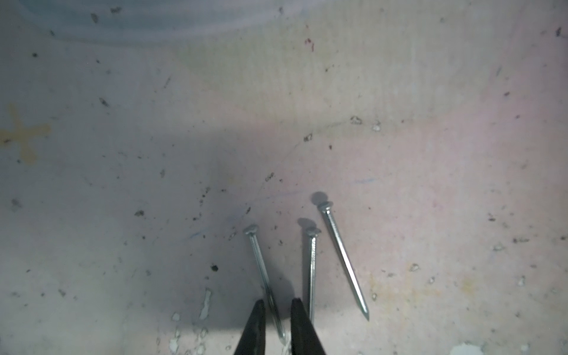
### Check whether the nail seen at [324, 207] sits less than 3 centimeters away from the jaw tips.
no

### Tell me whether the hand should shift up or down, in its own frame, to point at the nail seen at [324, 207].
up

